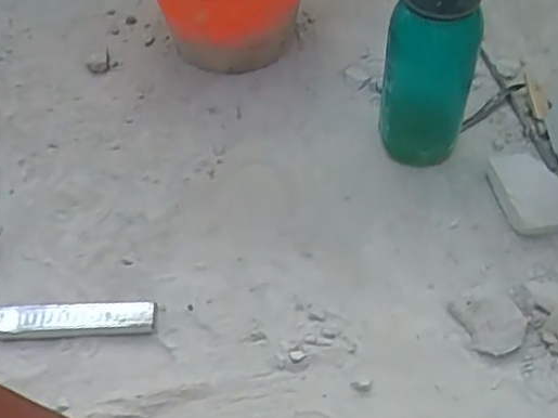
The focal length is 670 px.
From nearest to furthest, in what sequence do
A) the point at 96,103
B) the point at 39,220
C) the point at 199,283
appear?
the point at 199,283 < the point at 39,220 < the point at 96,103

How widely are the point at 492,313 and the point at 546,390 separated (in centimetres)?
8.3

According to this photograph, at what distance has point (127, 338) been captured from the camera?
653mm

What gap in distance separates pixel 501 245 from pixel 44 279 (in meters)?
0.48

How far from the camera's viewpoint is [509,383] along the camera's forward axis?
24.01 inches

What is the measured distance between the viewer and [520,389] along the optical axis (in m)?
0.61

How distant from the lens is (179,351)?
2.141 feet

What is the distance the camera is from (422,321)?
65.6cm

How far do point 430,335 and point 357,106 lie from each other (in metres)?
0.33

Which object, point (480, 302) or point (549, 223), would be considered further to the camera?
point (549, 223)

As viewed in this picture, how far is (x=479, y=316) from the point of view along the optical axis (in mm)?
639

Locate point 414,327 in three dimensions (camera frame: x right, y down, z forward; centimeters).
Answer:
(13.3, 11.6, 65.1)

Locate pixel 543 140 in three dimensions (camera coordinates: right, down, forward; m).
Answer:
(0.321, -0.083, 0.803)

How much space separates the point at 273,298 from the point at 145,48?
45.8cm

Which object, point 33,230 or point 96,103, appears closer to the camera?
point 33,230

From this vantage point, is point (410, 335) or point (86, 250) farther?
point (86, 250)

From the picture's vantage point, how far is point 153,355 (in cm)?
65.1

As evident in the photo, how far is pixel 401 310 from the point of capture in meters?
0.66

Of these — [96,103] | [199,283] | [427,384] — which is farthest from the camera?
[96,103]

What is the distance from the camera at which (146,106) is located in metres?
0.86

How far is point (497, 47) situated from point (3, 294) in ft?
2.31

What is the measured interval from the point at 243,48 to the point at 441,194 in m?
0.35

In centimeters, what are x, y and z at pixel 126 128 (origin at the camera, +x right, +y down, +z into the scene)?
(-19.2, -10.1, 84.4)
